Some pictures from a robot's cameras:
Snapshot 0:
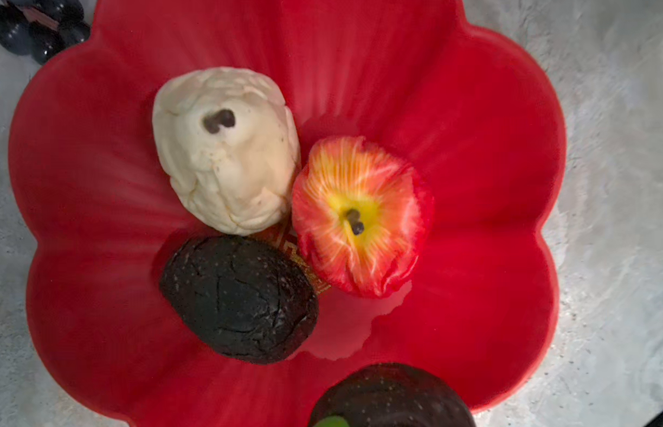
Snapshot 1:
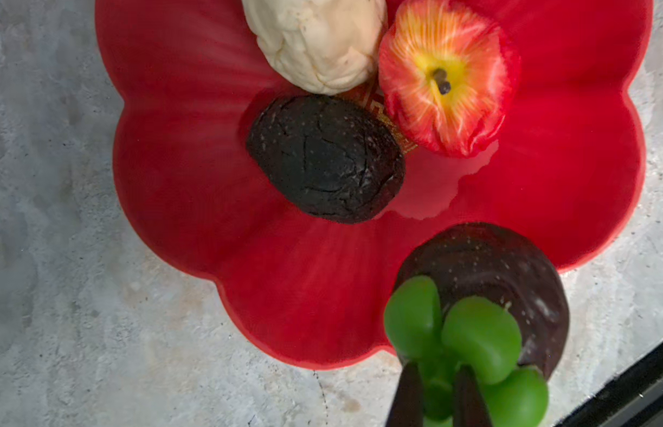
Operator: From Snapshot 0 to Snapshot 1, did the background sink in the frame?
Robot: no
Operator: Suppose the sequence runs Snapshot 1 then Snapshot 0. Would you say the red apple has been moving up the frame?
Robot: no
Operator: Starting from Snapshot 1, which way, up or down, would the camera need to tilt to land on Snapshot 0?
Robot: up
